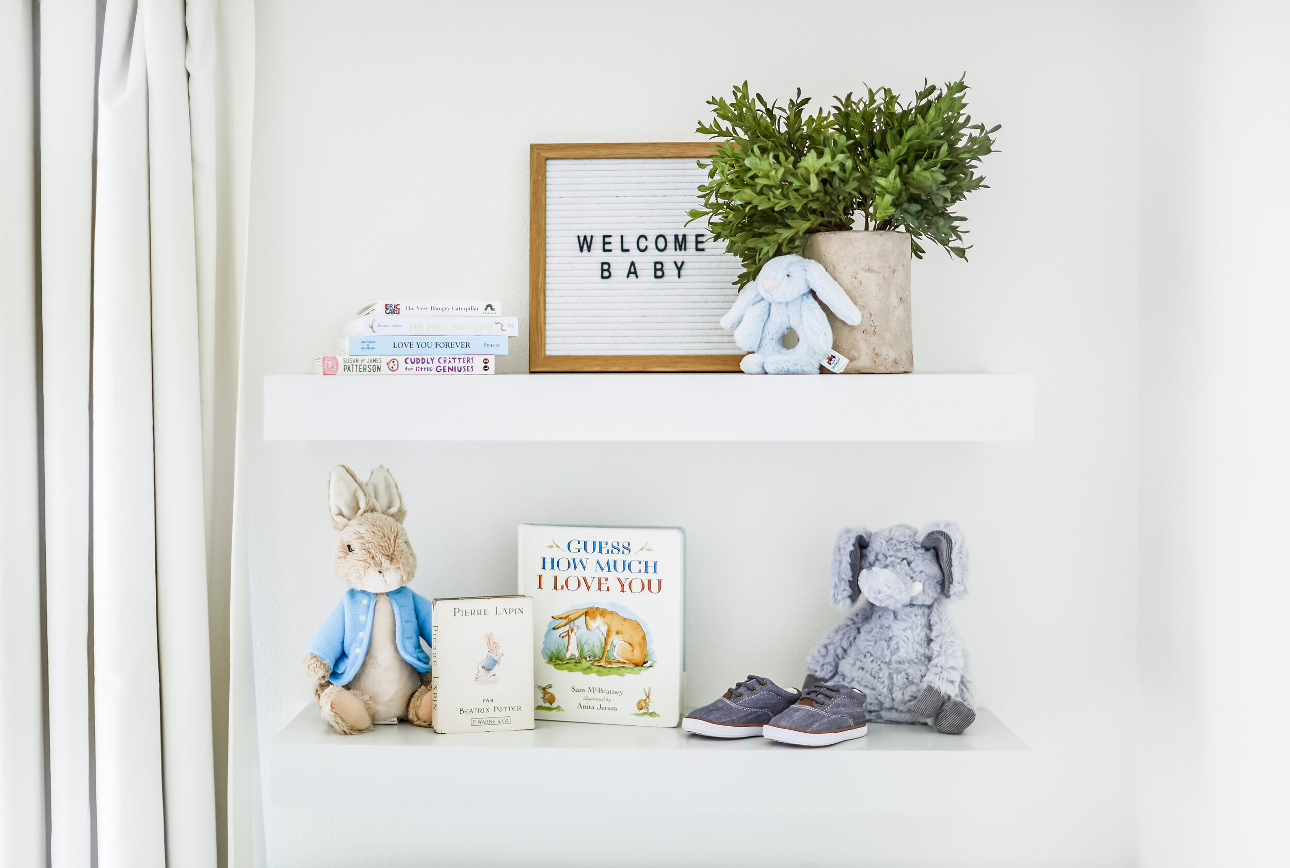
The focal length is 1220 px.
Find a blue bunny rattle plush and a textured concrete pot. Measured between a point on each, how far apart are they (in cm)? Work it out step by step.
Blue bunny rattle plush: at (785, 313), depth ≈ 126.3 cm
Textured concrete pot: at (870, 294), depth ≈ 125.8 cm
Offset across the image ≈ 9.0 cm
Depth offset = 126.3 - 125.8 = 0.5 cm
Distance = √(offset across the image² + depth offset²) = √(9.0² + 0.5²) = 9.0 cm
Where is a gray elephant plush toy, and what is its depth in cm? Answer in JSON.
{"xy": [899, 624], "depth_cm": 132.1}
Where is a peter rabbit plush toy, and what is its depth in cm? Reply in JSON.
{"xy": [372, 614], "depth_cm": 132.7}
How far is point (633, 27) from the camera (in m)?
1.43
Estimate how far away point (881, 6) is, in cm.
142.1
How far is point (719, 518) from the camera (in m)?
1.45
